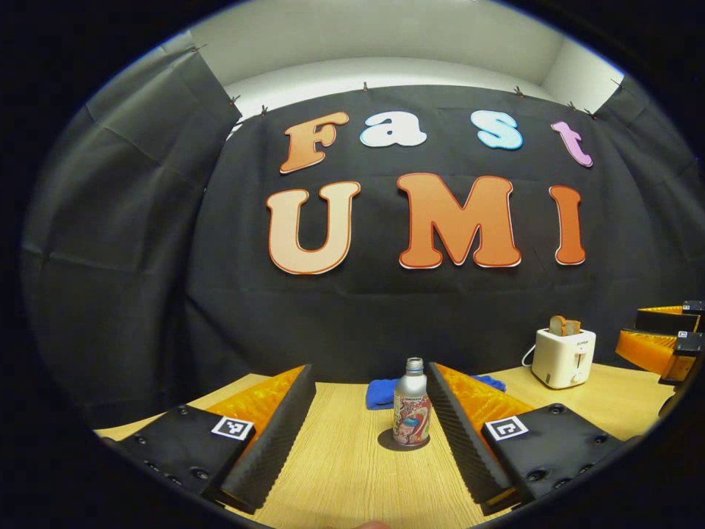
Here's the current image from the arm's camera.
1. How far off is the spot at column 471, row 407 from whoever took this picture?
Close to 8.1 cm.
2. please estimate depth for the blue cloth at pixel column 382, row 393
Depth: 48.8 cm.
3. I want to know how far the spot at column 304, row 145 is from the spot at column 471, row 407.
That's roughly 96.8 cm.
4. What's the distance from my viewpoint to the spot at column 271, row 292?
I'd estimate 66.7 cm.
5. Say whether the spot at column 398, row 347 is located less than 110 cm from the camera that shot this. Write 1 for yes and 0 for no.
1
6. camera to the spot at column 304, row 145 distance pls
I'd estimate 79.6 cm.
